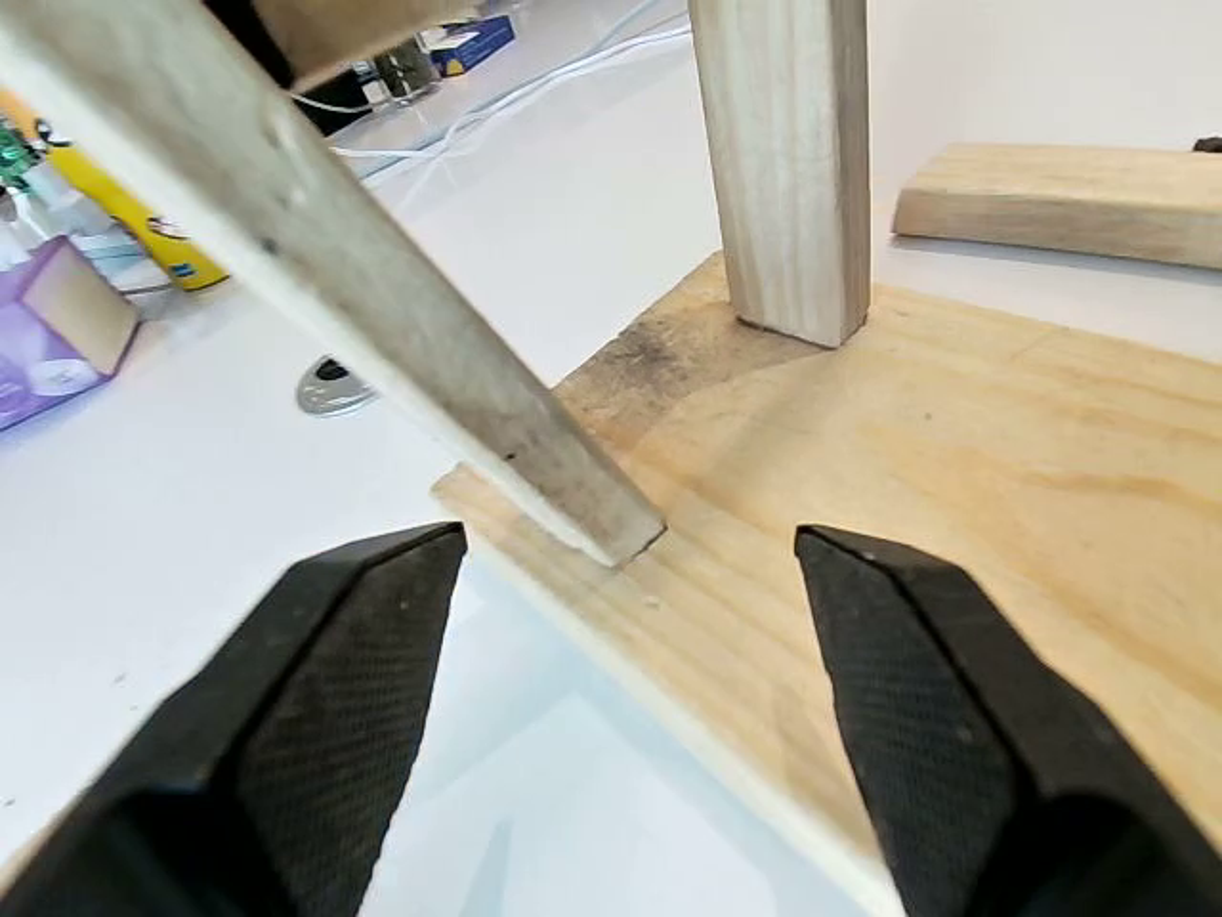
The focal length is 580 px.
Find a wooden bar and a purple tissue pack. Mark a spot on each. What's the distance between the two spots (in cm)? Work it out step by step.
Wooden bar: pixel (783, 62), depth ≈ 13.6 cm
Purple tissue pack: pixel (65, 323), depth ≈ 33.1 cm
Offset in the image plane ≈ 35.8 cm
Depth offset = 33.1 - 13.6 = 19.5 cm
Distance = √(offset in the image plane² + depth offset²) = √(35.8² + 19.5²) = 40.8 cm
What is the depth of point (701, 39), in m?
0.147
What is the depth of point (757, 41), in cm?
13.7
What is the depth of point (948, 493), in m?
0.135
